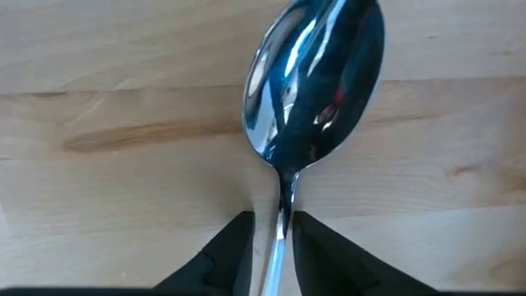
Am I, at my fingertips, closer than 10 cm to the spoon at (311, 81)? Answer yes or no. yes
